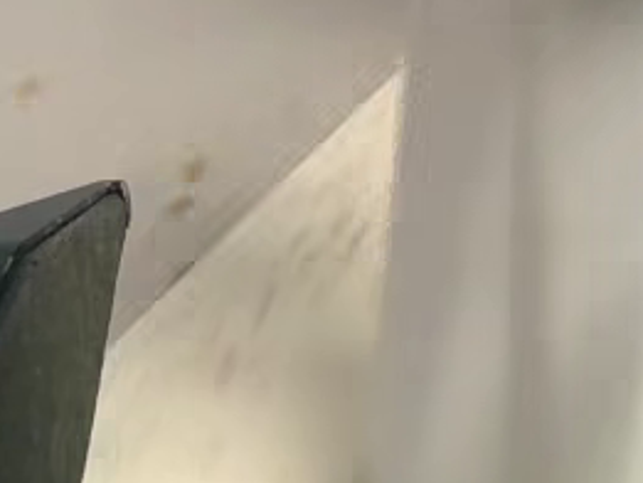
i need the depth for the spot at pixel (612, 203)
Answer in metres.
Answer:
~0.132 metres
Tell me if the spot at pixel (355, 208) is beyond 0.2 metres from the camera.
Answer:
Yes
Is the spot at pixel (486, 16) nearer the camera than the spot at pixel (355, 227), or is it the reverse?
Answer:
The spot at pixel (486, 16)
